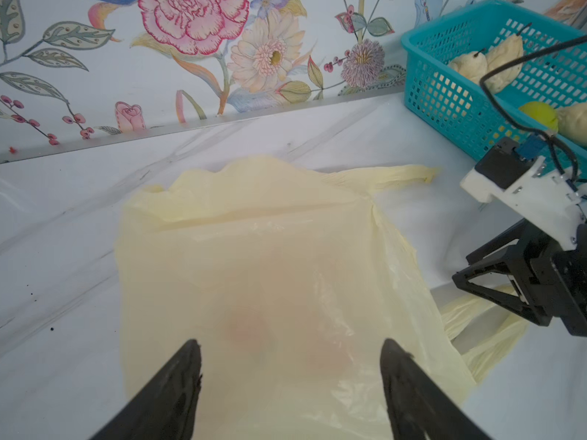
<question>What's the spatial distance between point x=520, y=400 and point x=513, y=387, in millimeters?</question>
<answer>Approximately 10 mm.</answer>
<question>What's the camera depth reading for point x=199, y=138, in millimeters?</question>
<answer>418 mm, roughly.</answer>
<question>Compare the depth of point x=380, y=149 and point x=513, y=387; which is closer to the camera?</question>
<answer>That's point x=513, y=387.</answer>
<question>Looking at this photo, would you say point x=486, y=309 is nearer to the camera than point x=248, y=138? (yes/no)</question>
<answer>yes</answer>
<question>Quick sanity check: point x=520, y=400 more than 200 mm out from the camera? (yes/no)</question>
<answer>yes</answer>
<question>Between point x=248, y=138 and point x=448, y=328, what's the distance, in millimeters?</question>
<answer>approx 374 mm</answer>
